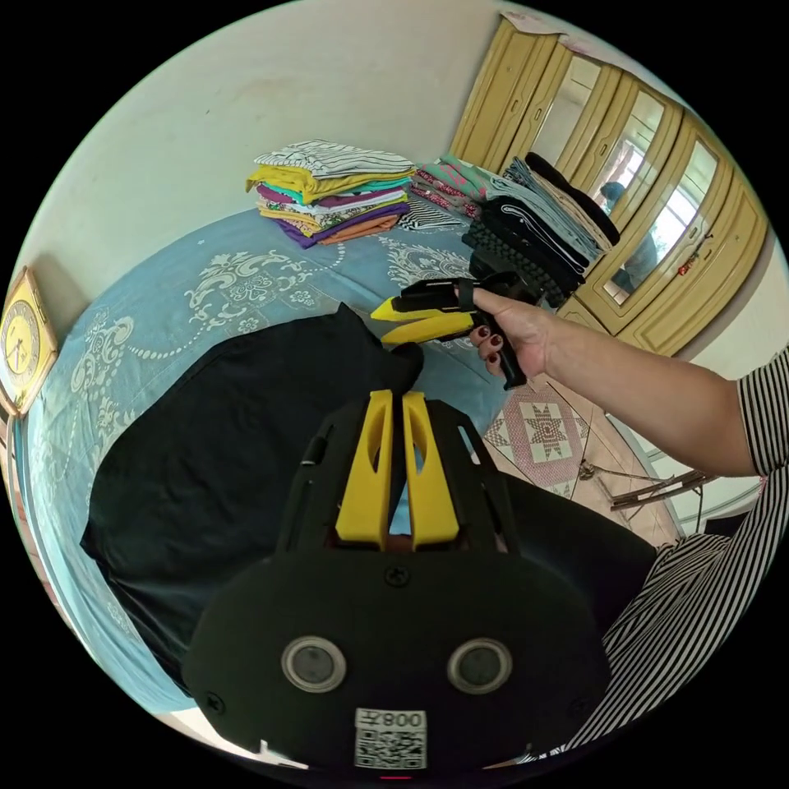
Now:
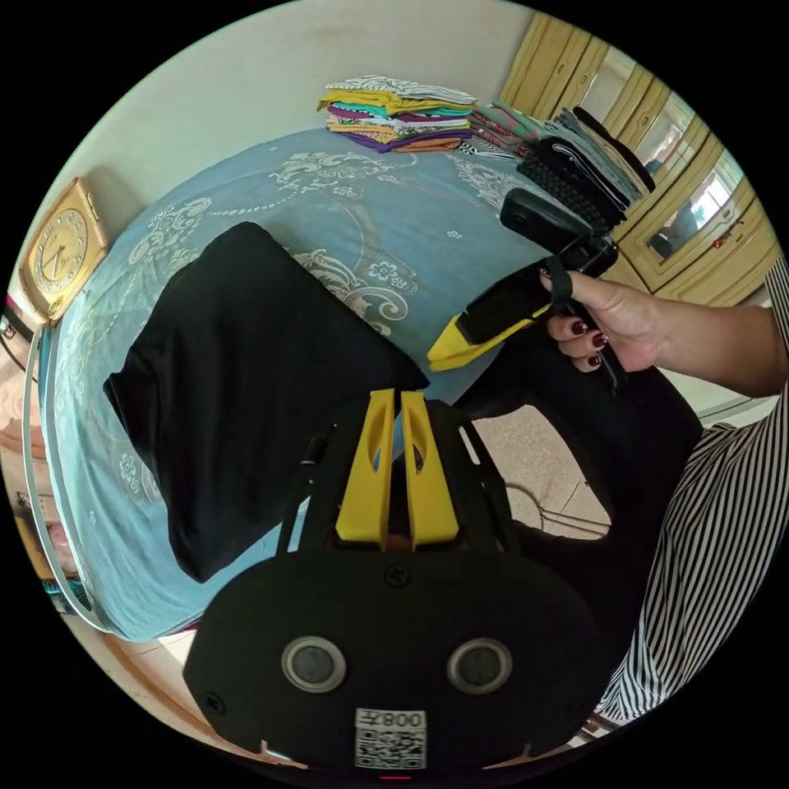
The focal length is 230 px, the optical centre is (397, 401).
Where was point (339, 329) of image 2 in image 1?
[237, 558]
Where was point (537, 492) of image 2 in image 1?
hidden
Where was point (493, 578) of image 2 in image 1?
on the gripper
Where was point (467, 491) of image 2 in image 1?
on the gripper
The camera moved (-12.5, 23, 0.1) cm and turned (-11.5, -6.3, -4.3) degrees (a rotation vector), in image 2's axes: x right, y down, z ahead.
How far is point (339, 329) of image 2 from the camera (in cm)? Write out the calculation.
Match in image 1: (237, 558)
Lens distortion: too large to triangulate
Depth ≈ 27.1 cm
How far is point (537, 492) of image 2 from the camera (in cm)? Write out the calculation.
Match in image 1: hidden, so can't triangulate
Depth ≈ 93.3 cm
